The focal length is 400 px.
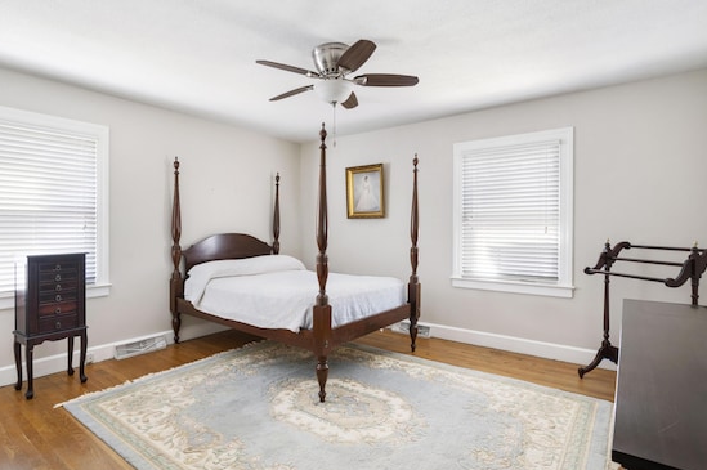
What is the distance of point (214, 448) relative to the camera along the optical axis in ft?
7.31

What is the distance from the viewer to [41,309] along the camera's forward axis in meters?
2.91

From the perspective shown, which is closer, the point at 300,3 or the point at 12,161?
the point at 300,3

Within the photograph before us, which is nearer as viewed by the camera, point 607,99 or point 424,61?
point 424,61

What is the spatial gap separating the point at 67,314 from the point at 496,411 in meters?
3.24

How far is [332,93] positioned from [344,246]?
2.83 metres

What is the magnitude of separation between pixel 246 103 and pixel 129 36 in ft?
4.71

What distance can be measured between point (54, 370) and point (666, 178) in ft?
17.3

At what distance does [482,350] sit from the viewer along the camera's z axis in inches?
160

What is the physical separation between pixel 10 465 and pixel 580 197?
4.42 m

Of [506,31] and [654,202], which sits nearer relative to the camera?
[506,31]

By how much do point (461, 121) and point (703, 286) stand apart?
249 cm

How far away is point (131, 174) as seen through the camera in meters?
3.85

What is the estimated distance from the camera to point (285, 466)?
207 centimetres

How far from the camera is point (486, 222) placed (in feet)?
13.8

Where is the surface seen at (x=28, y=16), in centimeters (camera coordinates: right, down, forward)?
(-188, -126, 225)

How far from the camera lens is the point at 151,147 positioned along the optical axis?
4006 mm

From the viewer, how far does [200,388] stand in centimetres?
302

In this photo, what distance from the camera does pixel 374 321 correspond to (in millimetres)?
3456

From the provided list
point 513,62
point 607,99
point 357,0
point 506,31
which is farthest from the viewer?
point 607,99

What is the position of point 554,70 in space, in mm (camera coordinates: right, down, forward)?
(1541, -1270, 3152)

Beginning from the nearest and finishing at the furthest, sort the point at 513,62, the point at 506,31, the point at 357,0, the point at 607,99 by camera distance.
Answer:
the point at 357,0, the point at 506,31, the point at 513,62, the point at 607,99

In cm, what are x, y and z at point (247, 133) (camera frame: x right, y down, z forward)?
(-133, -127, 498)
